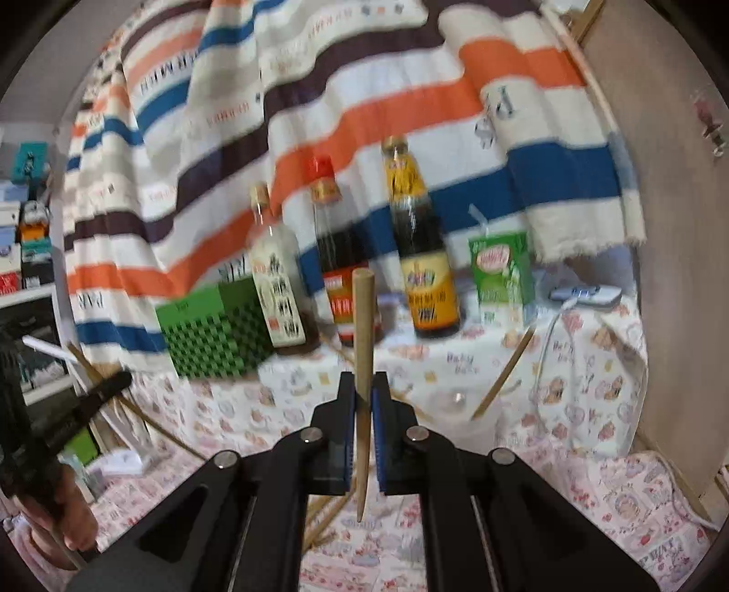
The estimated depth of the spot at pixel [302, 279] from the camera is 15.4 in.
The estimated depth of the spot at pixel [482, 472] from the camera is 2.5 in.
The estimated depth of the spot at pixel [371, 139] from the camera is 12.0 in.
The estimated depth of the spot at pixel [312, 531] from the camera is 8.5 in.
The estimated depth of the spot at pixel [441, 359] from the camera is 11.8 in.
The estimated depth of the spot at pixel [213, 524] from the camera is 1.6 in.
